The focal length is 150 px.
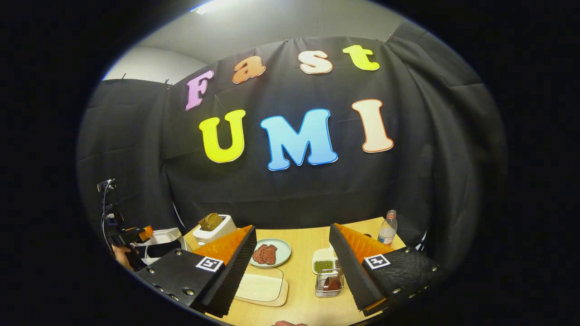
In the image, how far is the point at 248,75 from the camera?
2.136 ft

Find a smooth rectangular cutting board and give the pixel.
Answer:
(260,290)

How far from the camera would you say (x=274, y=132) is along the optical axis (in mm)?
662

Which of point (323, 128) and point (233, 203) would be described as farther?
point (233, 203)

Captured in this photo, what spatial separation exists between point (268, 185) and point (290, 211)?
0.182 metres

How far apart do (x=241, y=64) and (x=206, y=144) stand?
1.976ft

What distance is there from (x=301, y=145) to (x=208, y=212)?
718mm

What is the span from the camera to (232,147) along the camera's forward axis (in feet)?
2.274

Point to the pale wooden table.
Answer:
[302, 299]

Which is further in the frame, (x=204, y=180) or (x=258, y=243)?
(x=204, y=180)

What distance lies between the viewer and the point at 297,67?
61.9 cm

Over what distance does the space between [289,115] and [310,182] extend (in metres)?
0.371

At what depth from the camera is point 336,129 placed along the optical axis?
62.0 centimetres

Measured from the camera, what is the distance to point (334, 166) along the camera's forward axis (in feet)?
2.084

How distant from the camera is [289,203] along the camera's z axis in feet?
2.240

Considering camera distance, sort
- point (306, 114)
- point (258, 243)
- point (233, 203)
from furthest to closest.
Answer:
point (233, 203) → point (306, 114) → point (258, 243)

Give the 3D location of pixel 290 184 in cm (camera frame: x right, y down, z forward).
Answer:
(-0.4, 9.7, 67.3)

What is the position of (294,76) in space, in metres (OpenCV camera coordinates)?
(0.017, -0.527, 0.627)

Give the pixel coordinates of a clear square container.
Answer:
(329, 285)

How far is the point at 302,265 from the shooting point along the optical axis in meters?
0.400
